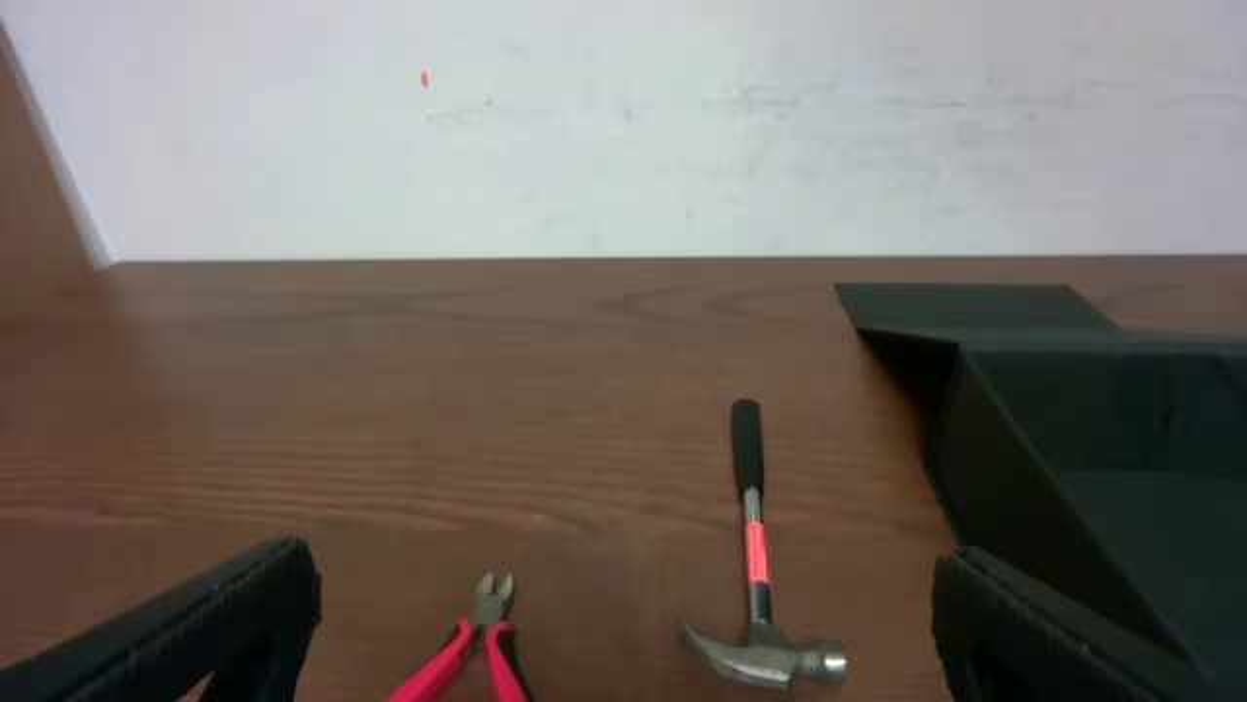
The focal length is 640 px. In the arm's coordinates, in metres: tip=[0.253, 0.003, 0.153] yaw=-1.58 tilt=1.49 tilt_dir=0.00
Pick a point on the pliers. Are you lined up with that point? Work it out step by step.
Pliers: pixel (491, 609)
Going straight down, the gripper lands: below the picture
Offset right in the picture ≈ -0.062 m
Offset up in the picture ≈ 0.112 m
Picture right, in the arm's axes = (cos(yaw), sin(yaw)) = (cos(-1.58), sin(-1.58)) = (-0.009, -1.000)
Picture up, in the arm's axes = (-sin(yaw), cos(yaw)) = (1.000, -0.009)
Move = offset right × picture right + offset up × picture up = -0.062 × (-0.009, -1.000) + 0.112 × (1.000, -0.009) = (0.113, 0.061) m
New position = tip + move = (0.253, 0.003) + (0.113, 0.061) = (0.366, 0.064) m
Distance to move = √(0.113² + 0.061²) = 0.128 m
Lined up (within 0.02 m)? 0.128 ≥ 0.02, so no
